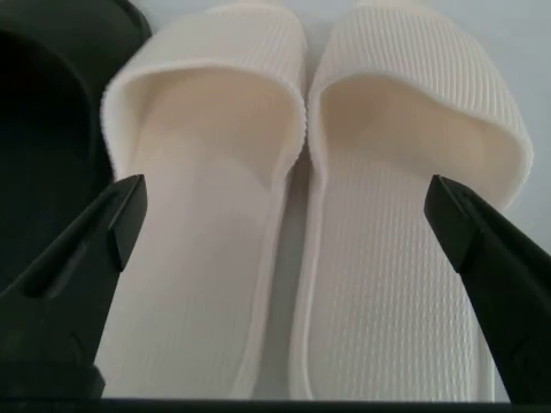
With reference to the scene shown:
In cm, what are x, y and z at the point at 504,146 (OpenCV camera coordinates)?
(10.0, -2.6, 16.5)

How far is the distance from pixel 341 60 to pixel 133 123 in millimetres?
101

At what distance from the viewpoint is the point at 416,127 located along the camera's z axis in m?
0.180

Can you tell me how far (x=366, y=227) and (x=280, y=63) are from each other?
80 mm

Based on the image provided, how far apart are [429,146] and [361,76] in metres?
0.046

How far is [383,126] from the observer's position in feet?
0.592

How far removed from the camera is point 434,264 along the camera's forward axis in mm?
156

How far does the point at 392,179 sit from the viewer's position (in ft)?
0.556

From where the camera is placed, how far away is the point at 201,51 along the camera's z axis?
0.161m

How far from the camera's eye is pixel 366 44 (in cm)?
17.7

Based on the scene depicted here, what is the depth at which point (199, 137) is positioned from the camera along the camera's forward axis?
0.185m

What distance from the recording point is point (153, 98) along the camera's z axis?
18.0cm

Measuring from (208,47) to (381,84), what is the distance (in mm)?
82

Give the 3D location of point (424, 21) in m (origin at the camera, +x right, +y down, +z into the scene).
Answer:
(0.077, -0.097, 0.196)

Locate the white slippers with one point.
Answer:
[380, 252]
